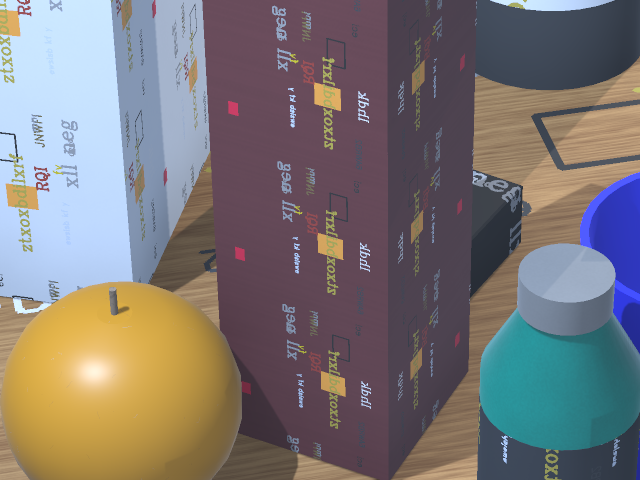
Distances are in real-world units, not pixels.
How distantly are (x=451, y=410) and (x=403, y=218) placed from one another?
11.4cm

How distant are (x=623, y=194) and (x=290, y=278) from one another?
11.7cm

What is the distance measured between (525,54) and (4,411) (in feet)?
1.072

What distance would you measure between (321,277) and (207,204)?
0.185 metres

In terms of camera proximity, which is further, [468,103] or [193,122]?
[193,122]

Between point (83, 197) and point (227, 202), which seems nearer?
point (227, 202)

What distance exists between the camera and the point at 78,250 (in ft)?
3.142

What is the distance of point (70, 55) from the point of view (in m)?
0.904

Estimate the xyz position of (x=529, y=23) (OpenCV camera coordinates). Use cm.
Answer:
(8.9, -9.2, 107.1)

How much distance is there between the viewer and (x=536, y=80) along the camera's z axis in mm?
1088

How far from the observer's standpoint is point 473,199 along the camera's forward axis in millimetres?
978

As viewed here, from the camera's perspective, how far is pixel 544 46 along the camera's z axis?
1.077m

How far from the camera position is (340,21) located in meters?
0.785

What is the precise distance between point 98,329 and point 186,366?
1.26 inches

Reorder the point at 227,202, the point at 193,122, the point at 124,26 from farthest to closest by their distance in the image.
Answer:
the point at 193,122
the point at 124,26
the point at 227,202

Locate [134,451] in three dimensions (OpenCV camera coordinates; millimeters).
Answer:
(-61, 70, 833)

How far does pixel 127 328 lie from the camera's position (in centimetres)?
84.3

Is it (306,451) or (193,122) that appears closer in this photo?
(306,451)

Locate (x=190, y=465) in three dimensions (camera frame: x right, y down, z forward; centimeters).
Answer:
(-4.3, 7.5, 84.5)

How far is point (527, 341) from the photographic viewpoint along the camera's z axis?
787 mm

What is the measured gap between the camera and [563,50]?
1.078 metres

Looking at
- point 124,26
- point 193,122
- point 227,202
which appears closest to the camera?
point 227,202

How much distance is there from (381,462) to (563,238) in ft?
0.526
